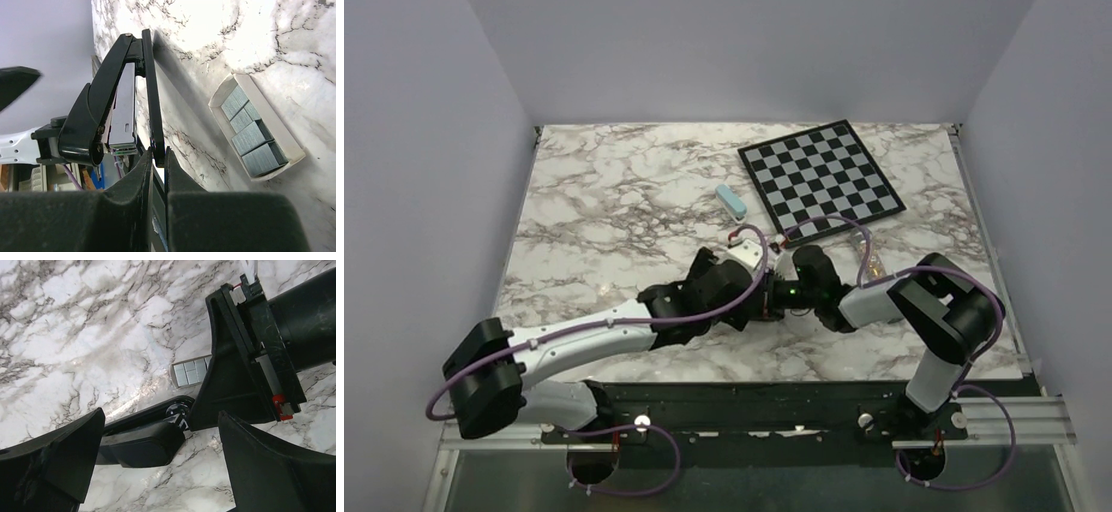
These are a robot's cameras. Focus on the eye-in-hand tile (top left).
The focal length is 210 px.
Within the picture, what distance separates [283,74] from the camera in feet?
0.34

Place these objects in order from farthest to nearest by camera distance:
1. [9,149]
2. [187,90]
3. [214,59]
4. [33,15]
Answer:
[33,15], [9,149], [187,90], [214,59]

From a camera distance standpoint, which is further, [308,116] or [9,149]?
[9,149]

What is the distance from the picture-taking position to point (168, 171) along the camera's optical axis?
100 mm

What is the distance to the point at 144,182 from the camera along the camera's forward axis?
0.09m

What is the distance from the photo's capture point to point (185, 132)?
0.20 meters

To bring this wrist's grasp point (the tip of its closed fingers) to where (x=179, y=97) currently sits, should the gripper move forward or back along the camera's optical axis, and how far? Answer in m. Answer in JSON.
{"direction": "forward", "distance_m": 0.049}

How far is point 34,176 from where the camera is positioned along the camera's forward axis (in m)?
2.20

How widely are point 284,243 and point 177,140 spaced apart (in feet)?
0.62

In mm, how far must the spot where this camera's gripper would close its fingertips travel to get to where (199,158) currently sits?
49

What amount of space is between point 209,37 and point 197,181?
12.5 cm

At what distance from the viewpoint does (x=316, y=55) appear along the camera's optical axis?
0.09 m

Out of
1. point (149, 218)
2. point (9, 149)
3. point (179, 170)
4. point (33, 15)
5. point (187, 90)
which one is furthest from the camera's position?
point (33, 15)

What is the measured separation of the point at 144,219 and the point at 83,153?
0.304 ft

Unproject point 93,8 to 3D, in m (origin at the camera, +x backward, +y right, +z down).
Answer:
(-0.485, -0.180, -0.281)

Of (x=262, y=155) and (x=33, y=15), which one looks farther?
(x=33, y=15)

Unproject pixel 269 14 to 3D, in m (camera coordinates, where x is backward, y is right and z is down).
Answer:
(-0.103, 0.051, -0.057)

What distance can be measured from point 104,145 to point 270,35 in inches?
5.02

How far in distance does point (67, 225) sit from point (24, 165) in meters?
2.97

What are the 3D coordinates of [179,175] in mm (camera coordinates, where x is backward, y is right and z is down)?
(-95, 5, 22)

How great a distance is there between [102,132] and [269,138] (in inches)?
4.38

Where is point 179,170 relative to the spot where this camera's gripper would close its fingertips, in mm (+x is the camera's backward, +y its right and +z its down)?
(46, 11, 2)

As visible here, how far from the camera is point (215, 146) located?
0.16 m

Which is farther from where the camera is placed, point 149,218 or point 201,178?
point 201,178

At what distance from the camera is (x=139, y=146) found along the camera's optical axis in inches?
14.01

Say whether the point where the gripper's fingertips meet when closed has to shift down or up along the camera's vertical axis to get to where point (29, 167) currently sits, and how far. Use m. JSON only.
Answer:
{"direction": "down", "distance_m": 0.456}

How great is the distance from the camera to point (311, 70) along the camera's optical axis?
0.09 m
